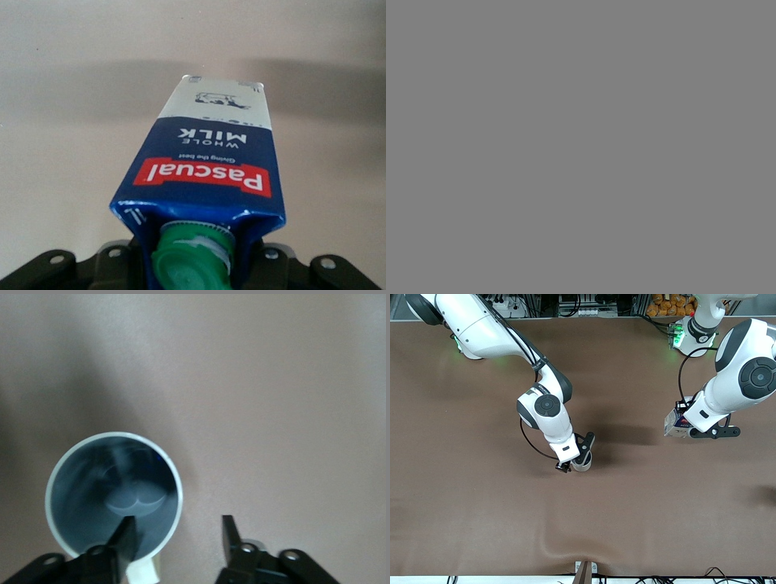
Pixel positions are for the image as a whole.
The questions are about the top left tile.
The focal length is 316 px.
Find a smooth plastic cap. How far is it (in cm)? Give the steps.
Position in the image: (195, 269)
Edge pixels: (152, 266), (231, 266)
Apparent span = 231 - 152 = 79 px
Physical span ≈ 2.9 cm
Depth = focal length * physical span / apparent span = 316 * 2.9 / 79 = 11.6 cm
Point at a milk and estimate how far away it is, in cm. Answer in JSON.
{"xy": [206, 173], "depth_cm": 13.1}
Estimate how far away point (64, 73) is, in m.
0.46
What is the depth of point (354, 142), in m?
0.48
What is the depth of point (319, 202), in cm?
53.3
